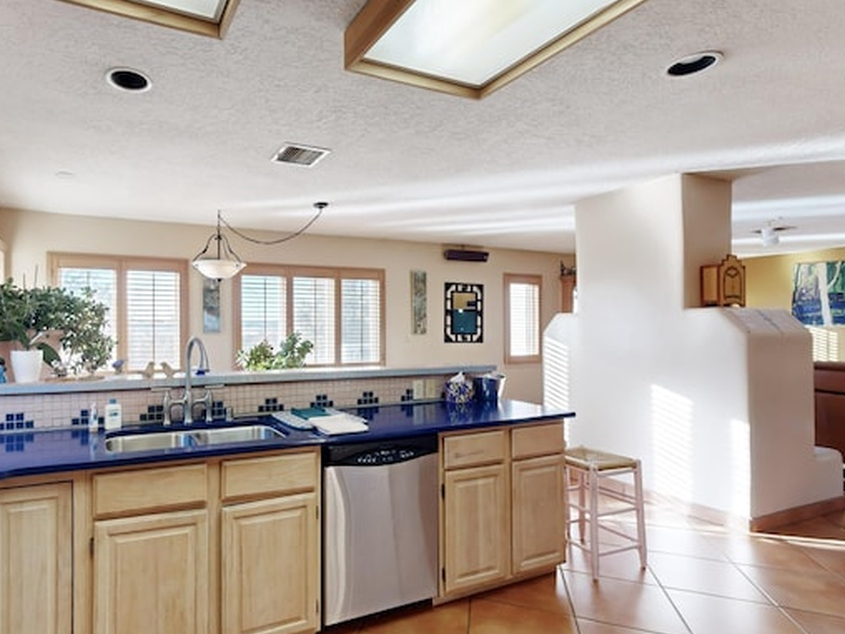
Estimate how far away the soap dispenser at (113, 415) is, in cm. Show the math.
Opposite edges: (112, 398), (113, 431)
Actual size ≈ 14.6 cm
Size in pixels = √((113 − 112)² + (431 − 398)²) = 33 px
Focal length ≈ 510 px
Distance = focal length × actual size ÷ size in pixels = 510 × 14.6 ÷ 33 = 225.6 cm
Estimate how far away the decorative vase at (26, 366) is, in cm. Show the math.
Opposite edges: (26, 349), (26, 383)
Actual size ≈ 15.5 cm
Size in pixels = 383 − 349 = 34 px
Distance = focal length × actual size ÷ size in pixels = 510 × 15.5 ÷ 34 = 232.5 cm
